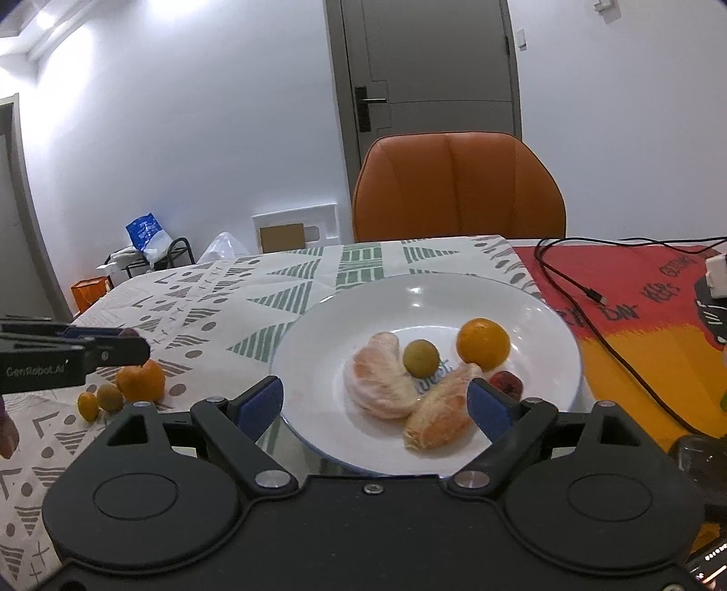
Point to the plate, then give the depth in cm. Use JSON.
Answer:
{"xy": [319, 345], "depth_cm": 26.0}

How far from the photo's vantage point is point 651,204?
63.5cm

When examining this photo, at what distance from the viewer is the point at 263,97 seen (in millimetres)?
1434

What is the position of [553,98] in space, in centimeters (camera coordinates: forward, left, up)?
(104.1, -71.5, 80.8)

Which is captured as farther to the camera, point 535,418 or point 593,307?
point 593,307

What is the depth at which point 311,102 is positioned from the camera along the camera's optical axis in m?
1.45

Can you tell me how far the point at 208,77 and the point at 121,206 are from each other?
102.8cm

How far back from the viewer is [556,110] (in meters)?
1.05

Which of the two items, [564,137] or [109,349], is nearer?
[109,349]

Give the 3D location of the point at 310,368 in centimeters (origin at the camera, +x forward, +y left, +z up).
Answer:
(23.9, 4.6, -4.9)

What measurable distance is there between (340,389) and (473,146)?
69.0cm

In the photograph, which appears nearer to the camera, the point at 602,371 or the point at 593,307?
the point at 602,371

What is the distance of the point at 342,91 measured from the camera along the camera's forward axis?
1.42m

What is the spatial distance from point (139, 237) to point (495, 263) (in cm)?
194.7

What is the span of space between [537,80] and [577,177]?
522mm

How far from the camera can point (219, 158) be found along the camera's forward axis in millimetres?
1592

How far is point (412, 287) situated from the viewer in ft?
0.99

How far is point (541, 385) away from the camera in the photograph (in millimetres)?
192
